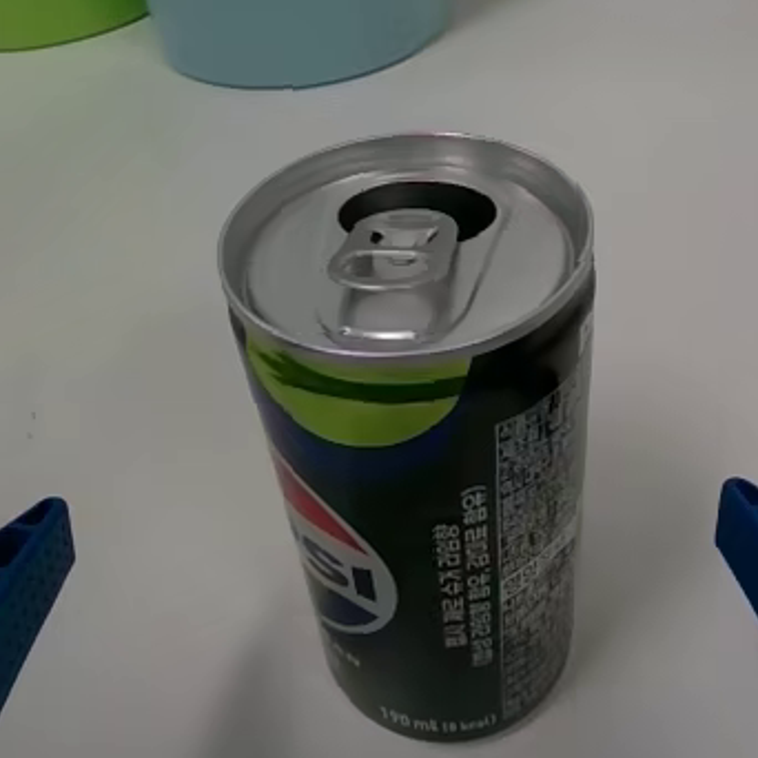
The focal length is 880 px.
What depth would a depth sensor at the camera report for the can?
a. 0.403m
b. 0.204m
c. 0.103m
c
Please check if the can's width goes beyond 0.099m.
a. No
b. Yes
a
